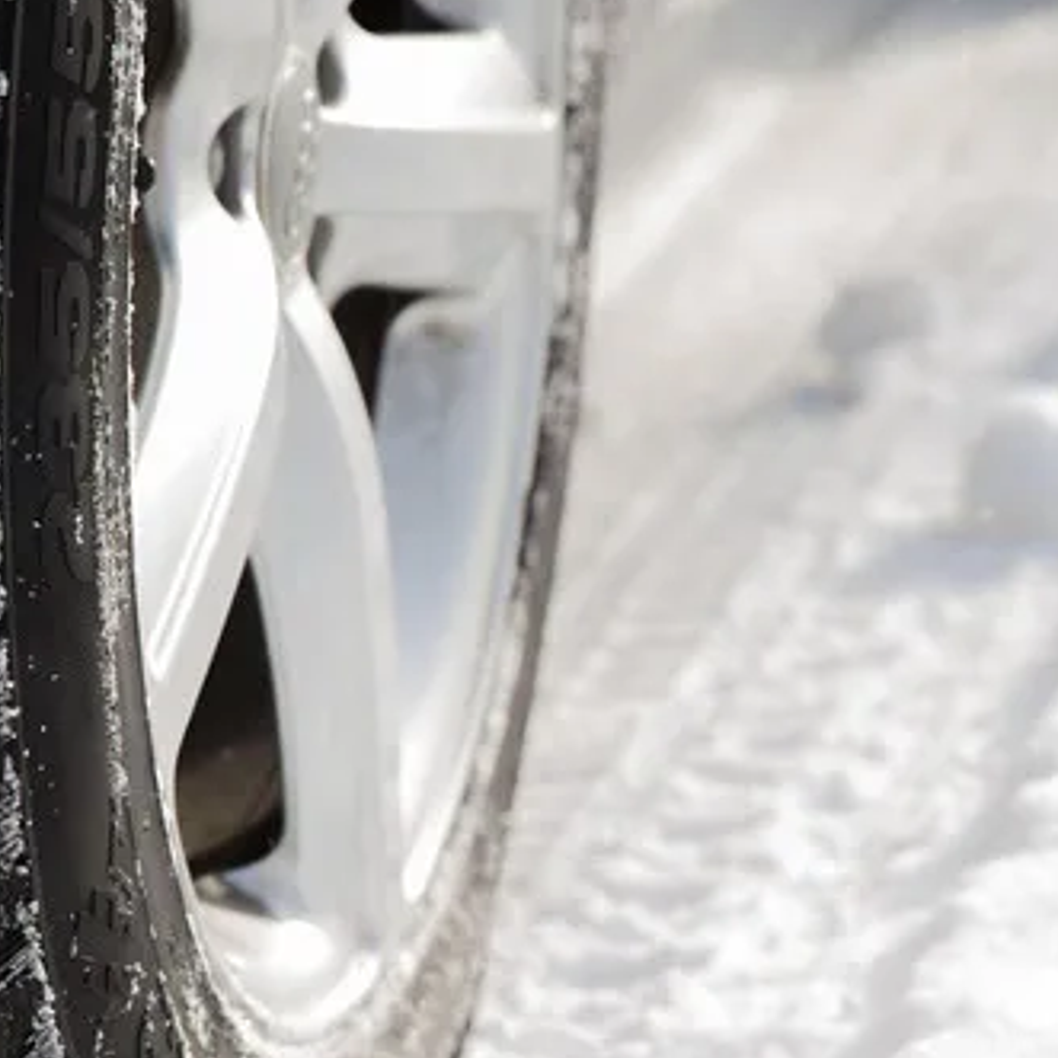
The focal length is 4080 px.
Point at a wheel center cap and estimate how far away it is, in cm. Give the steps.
Pixel: (289, 158)
Endpoints: (286, 266), (295, 55)
Span in the image = √((295 − 286)² + (266 − 55)²) = 211 px
Real span ≈ 5.6 cm
Distance from the camera = focal length × real span ÷ span in the image = 4080 × 5.6 ÷ 211 = 108.3 cm
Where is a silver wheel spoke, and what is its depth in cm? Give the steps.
Pixel: (334, 640)
Endpoints: (308, 289), (353, 941)
Span in the image = √((353 − 308)² + (941 − 289)²) = 654 px
Real span ≈ 18.1 cm
Distance from the camera = focal length × real span ÷ span in the image = 4080 × 18.1 ÷ 654 = 112.9 cm
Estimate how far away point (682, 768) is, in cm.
136.1
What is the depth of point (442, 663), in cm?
122.8
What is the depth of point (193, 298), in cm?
103.2
